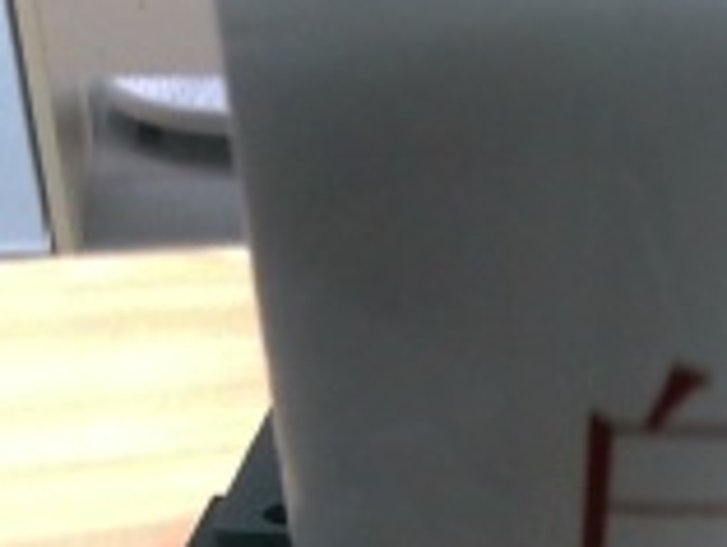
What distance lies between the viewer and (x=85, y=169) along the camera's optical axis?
5.445 ft

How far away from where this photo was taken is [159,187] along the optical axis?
173.2 centimetres

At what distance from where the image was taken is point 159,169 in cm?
180.0

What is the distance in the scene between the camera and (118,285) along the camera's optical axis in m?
0.409

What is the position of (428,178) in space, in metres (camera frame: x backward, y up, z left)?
(-0.048, 0.004, -0.003)

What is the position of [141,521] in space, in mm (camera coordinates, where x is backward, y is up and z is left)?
(-293, -72, 64)

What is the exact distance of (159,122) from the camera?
179.4 cm

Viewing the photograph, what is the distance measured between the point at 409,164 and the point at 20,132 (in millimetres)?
1375

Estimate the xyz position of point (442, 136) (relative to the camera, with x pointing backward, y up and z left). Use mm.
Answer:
(-46, 6, -4)

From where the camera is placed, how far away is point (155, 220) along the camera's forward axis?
1.634m

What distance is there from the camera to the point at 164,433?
32.9cm

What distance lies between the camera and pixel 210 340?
0.377 metres

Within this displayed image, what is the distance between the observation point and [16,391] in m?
0.345
